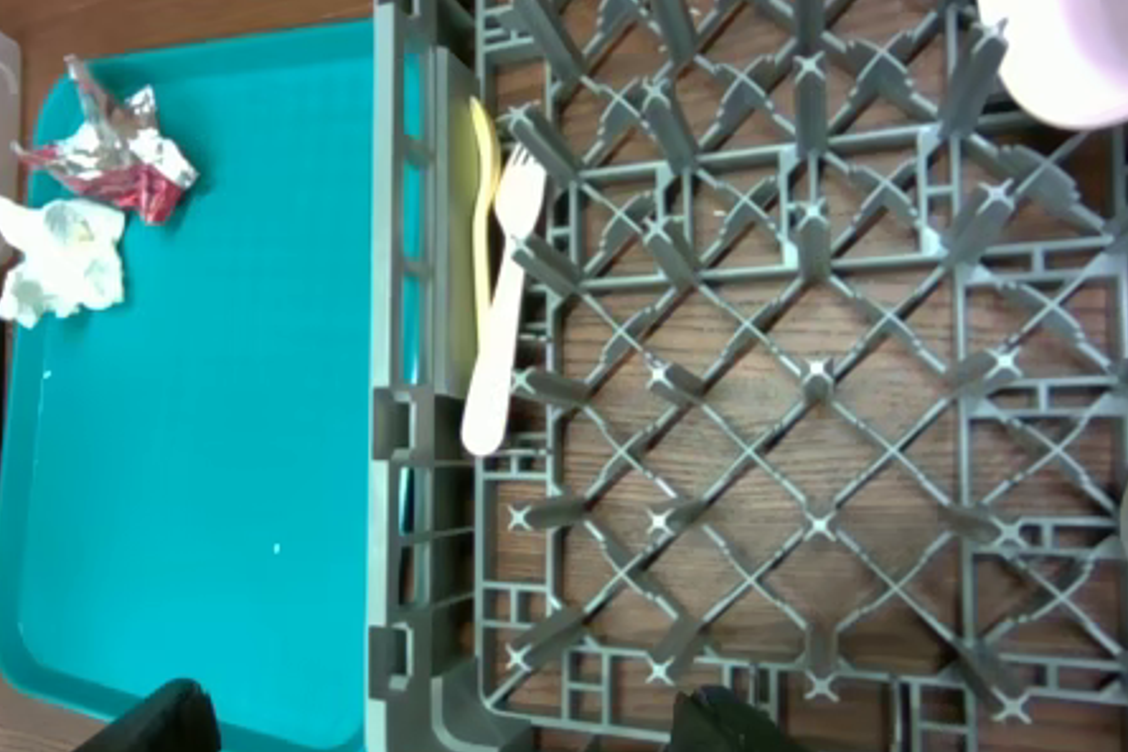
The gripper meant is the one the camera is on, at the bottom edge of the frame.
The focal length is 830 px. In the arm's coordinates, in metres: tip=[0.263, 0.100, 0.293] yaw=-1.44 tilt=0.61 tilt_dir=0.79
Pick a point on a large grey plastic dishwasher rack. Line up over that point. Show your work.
Large grey plastic dishwasher rack: at (1073, 288)
Where the gripper would land: (706, 535)
Offset right in the image: about 0.135 m
Offset up in the image: about 0.098 m
Image right, in the arm's axes = (cos(yaw), sin(yaw)) = (cos(-1.44), sin(-1.44)) = (0.130, -0.991)
Image up, in the arm's axes = (-sin(yaw), cos(yaw)) = (0.991, 0.130)
Move = offset right * image right + offset up * image up = 0.135 * (0.130, -0.991) + 0.098 * (0.991, 0.130) = (0.115, -0.121) m
New position = tip + move = (0.263, 0.100) + (0.115, -0.121) = (0.378, -0.021) m
Distance to move = sqrt(0.115^2 + (-0.121)^2) = 0.167 m
Lined up to begin with (within 0.02 m)? 0.167 >= 0.02, so no
